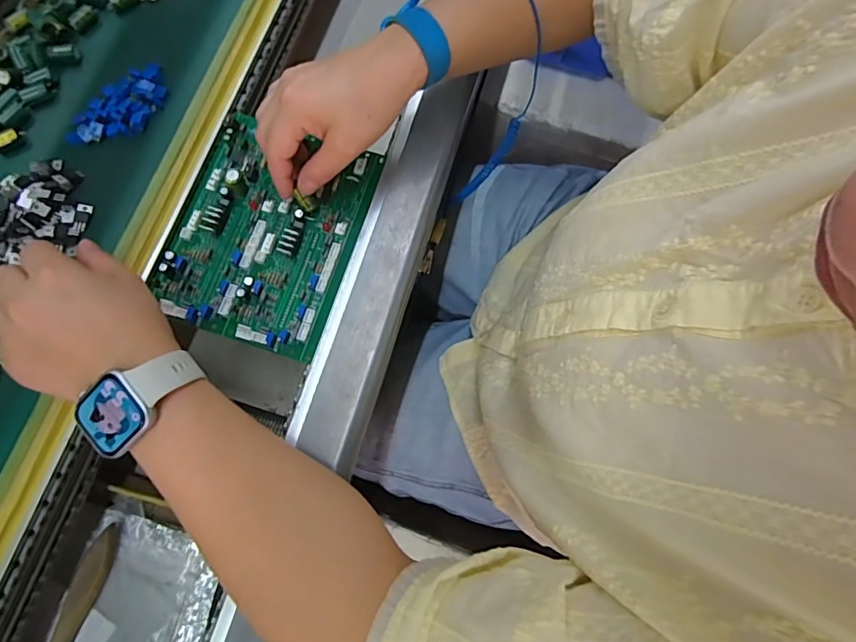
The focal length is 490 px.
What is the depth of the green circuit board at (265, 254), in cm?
37.6
